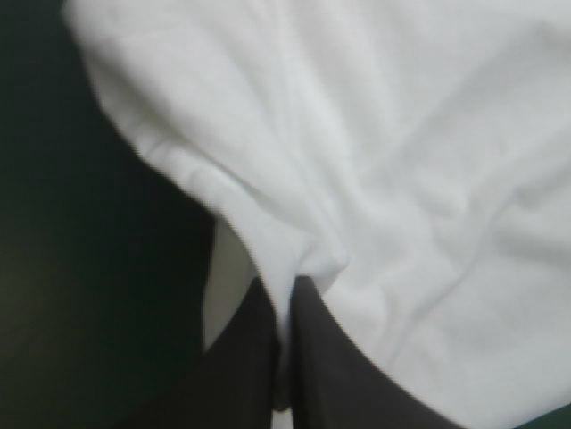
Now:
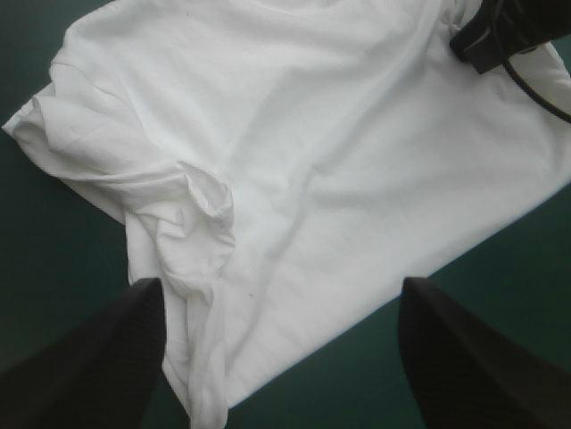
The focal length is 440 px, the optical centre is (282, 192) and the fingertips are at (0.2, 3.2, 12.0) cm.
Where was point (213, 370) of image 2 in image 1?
out of view
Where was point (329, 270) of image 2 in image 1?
[488, 349]
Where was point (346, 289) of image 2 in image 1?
[504, 380]
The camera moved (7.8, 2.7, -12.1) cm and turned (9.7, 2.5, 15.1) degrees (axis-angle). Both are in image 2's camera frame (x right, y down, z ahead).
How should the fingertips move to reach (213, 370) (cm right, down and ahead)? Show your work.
In image 1: out of view, so can't triangulate
Depth by eye ≈ 28.4 cm
Right of the camera = (x - centre x) · depth / focal length = (213 - 282) · 28.4 / 440 = -4.5 cm
Down from the camera = (y - centre y) · depth / focal length = (370 - 192) · 28.4 / 440 = 11.5 cm
From the fingertips = (right, down, depth) - fingertips = (-4.5, 11.5, 28.4) - (0.2, 3.2, 12.0) = (-4.7, 8.3, 16.4) cm
Would the fingertips close on that exact spot? no
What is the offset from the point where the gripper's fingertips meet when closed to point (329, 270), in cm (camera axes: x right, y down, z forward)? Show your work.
In image 1: (488, 349)
Lens distortion: small
With the camera's turn undone = (488, 349) rotated by (-9.7, -2.5, -15.1) degrees = (523, 372)
Parallax in x = 523 - 329 = 194 px
Pixels from centre = 523 - 282 = 241 px
Depth = (focal length · move right - pixels from centre · move ahead) / parallax = (440 · 7.8 - 241 · (-12.1)) / 194 = (3432 - (-2916.1)) / 194 = 6348.1 / 194 = 32.7 cm
Right of the camera = (x - centre x) · depth / focal length = (329 - 282) · 32.7 / 440 = 3.5 cm
Down from the camera = (y - centre y) · depth / focal length = (270 - 192) · 32.7 / 440 = 5.8 cm
From the fingertips = (right, down, depth) - fingertips = (3.5, 5.8, 32.7) - (0.2, 3.2, 12.0) = (3.3, 2.6, 20.7) cm
Would the fingertips close on that exact spot? no
